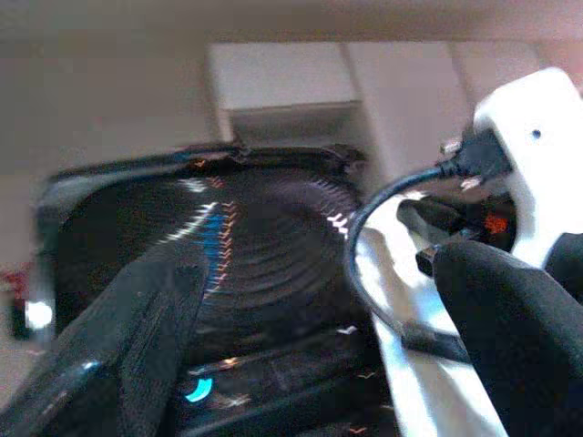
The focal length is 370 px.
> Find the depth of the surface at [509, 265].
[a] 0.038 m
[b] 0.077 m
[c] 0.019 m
b
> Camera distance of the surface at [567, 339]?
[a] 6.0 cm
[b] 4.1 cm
a
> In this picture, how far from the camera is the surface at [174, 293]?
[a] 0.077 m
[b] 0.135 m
a
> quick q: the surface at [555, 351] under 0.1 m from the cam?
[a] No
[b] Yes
b
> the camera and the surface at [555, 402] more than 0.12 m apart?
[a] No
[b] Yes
a
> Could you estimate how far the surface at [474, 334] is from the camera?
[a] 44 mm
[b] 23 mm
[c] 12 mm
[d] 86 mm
d
